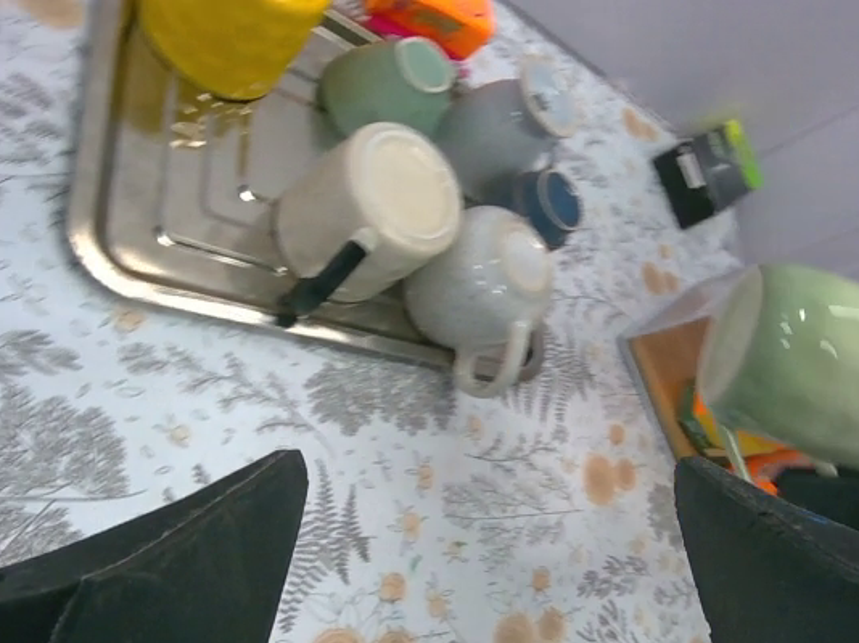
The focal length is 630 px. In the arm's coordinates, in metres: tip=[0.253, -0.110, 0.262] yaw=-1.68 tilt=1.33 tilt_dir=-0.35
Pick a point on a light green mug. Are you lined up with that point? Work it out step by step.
Light green mug: pixel (822, 362)
Spot straight below the gripper: (148, 545)
Offset right in the picture ≈ 0.166 m
Offset up in the picture ≈ 0.067 m
Picture right, in the arm's axes = (cos(yaw), sin(yaw)) = (cos(-1.68), sin(-1.68)) = (-0.109, -0.994)
Picture up, in the arm's axes = (-sin(yaw), cos(yaw)) = (0.994, -0.109)
Move = offset right × picture right + offset up × picture up = 0.166 × (-0.109, -0.994) + 0.067 × (0.994, -0.109) = (0.049, -0.172) m
Goal = tip + move = (0.253, -0.110) + (0.049, -0.172) = (0.302, -0.282) m
Length of the move = √(0.049² + (-0.172)²) = 0.179 m
Lined up (within 0.02 m)? 0.179 ≥ 0.02, so no
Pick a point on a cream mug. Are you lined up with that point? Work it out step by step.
Cream mug: pixel (480, 298)
Spot straight below the gripper: (148, 545)
Offset right in the picture ≈ 0.145 m
Offset up in the picture ≈ 0.162 m
Picture right, in the arm's axes = (cos(yaw), sin(yaw)) = (cos(-1.68), sin(-1.68)) = (-0.109, -0.994)
Picture up, in the arm's axes = (-sin(yaw), cos(yaw)) = (0.994, -0.109)
Move = offset right × picture right + offset up × picture up = 0.145 × (-0.109, -0.994) + 0.162 × (0.994, -0.109) = (0.145, -0.162) m
Goal = tip + move = (0.253, -0.110) + (0.145, -0.162) = (0.398, -0.272) m
Length of the move = √(0.145² + (-0.162)²) = 0.217 m
Lined up (within 0.02 m)? 0.217 ≥ 0.02, so no
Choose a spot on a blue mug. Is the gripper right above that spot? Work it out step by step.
Blue mug: pixel (544, 196)
Spot straight below the gripper: (148, 545)
Offset right in the picture ≈ 0.196 m
Offset up in the picture ≈ 0.260 m
Picture right, in the arm's axes = (cos(yaw), sin(yaw)) = (cos(-1.68), sin(-1.68)) = (-0.109, -0.994)
Picture up, in the arm's axes = (-sin(yaw), cos(yaw)) = (0.994, -0.109)
Move = offset right × picture right + offset up × picture up = 0.196 × (-0.109, -0.994) + 0.260 × (0.994, -0.109) = (0.237, -0.223) m
Goal = tip + move = (0.253, -0.110) + (0.237, -0.223) = (0.490, -0.333) m
Length of the move = √(0.237² + (-0.223)²) = 0.325 m
Lined up (within 0.02 m)? 0.325 ≥ 0.02, so no
